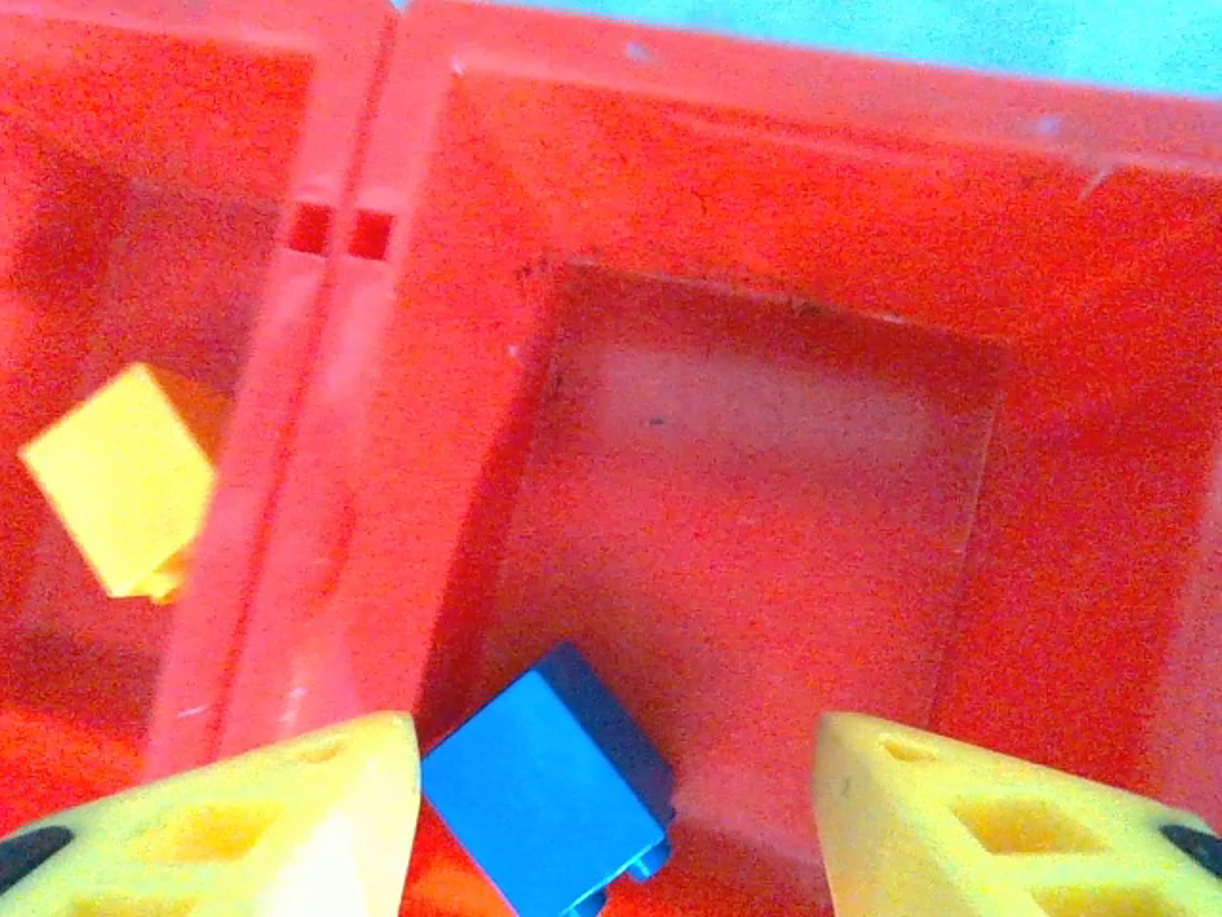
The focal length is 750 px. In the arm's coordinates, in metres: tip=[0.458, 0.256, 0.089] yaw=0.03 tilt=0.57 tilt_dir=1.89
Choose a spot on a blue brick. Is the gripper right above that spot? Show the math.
Blue brick: at (545, 791)
Where the gripper would land: (673, 660)
Gap right in the picture ≈ -0.021 m
Gap up in the picture ≈ -0.018 m
Picture right, in the arm's axes = (cos(yaw), sin(yaw)) = (cos(0.03), sin(0.03)) = (1.000, 0.030)
Picture up, in the arm's axes = (-sin(yaw), cos(yaw)) = (-0.030, 1.000)
Move = gap right × picture right + gap up × picture up = -0.021 × (1.000, 0.030) + (-0.018) × (-0.030, 1.000) = (-0.020, -0.019) m
Target = tip + move = (0.458, 0.256) + (-0.020, -0.019) = (0.438, 0.237) m
Distance to move = √((-0.020)² + (-0.019)²) = 0.028 m
Lined up (within 0.02 m)? 0.028 ≥ 0.02, so no
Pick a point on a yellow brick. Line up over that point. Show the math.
Yellow brick: at (121, 480)
Where the gripper would land: (673, 660)
Gap right in the picture ≈ -0.111 m
Gap up in the picture ≈ 0.039 m
Picture right, in the arm's axes = (cos(yaw), sin(yaw)) = (cos(0.03), sin(0.03)) = (1.000, 0.030)
Picture up, in the arm's axes = (-sin(yaw), cos(yaw)) = (-0.030, 1.000)
Move = gap right × picture right + gap up × picture up = -0.111 × (1.000, 0.030) + 0.039 × (-0.030, 1.000) = (-0.112, 0.036) m
Target = tip + move = (0.458, 0.256) + (-0.112, 0.036) = (0.346, 0.292) m
Distance to move = √((-0.112)² + 0.036²) = 0.118 m
Already lined up (within 0.02 m)? 0.118 ≥ 0.02, so no
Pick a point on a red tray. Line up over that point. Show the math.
Red tray: at (384, 383)
Where the gripper would land: (673, 660)
Gap right in the picture ≈ -0.032 m
Gap up in the picture ≈ 0.048 m
Picture right, in the arm's axes = (cos(yaw), sin(yaw)) = (cos(0.03), sin(0.03)) = (1.000, 0.030)
Picture up, in the arm's axes = (-sin(yaw), cos(yaw)) = (-0.030, 1.000)
Move = gap right × picture right + gap up × picture up = -0.032 × (1.000, 0.030) + 0.048 × (-0.030, 1.000) = (-0.033, 0.047) m
Target = tip + move = (0.458, 0.256) + (-0.033, 0.047) = (0.425, 0.303) m
Distance to move = √((-0.033)² + 0.047²) = 0.057 m
Already lined up (within 0.02 m)? 0.057 ≥ 0.02, so no
